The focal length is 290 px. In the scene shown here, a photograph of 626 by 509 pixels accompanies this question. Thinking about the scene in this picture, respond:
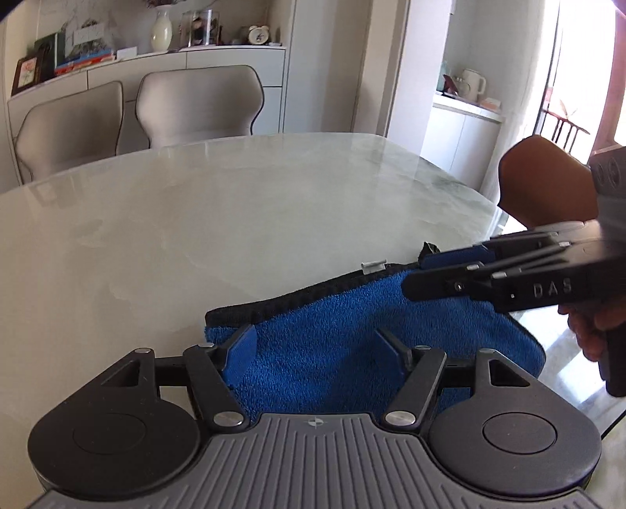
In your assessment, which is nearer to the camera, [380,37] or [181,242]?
[181,242]

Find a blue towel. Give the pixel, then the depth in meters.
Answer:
(352, 337), 0.157 meters

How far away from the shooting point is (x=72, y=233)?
0.234 m

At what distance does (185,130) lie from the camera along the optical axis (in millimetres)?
899

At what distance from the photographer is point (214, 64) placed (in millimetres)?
932

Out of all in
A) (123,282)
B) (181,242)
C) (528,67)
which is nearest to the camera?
(123,282)

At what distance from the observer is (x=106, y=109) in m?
0.683

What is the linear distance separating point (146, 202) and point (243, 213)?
12.0cm

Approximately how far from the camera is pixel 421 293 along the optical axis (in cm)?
15.3

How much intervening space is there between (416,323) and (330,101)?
137.0 centimetres

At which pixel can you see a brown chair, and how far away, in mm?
(548,188), 594 mm

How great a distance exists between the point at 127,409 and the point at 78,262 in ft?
0.742

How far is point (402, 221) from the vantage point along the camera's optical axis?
1.011 feet

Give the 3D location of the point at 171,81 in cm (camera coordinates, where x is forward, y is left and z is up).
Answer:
(78.8, 49.4, 63.6)

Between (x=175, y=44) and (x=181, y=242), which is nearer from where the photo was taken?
(x=181, y=242)

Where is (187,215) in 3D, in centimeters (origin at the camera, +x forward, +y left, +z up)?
(27.7, 12.8, 5.1)

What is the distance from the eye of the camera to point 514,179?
0.669 m

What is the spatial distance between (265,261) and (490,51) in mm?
2505

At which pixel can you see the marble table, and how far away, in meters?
[235, 204], 0.300 meters

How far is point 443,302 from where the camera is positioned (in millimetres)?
188
